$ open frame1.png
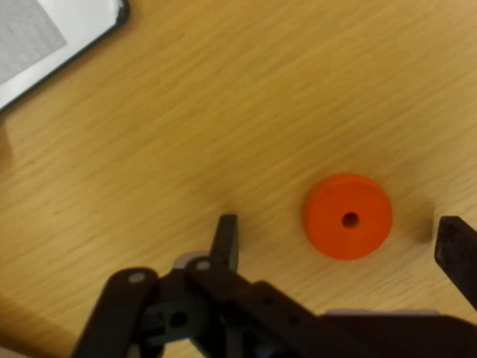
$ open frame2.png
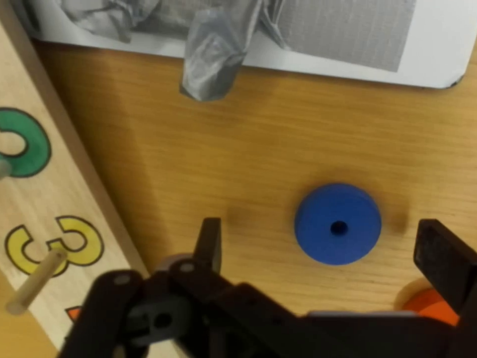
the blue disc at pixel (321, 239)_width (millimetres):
37
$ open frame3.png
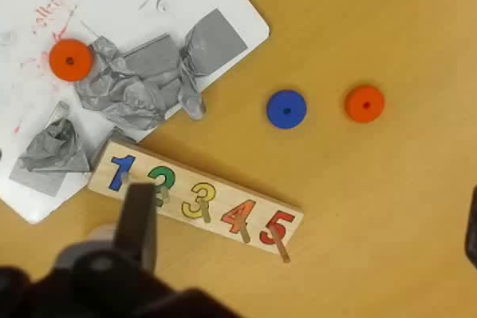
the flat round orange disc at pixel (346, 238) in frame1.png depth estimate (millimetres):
146
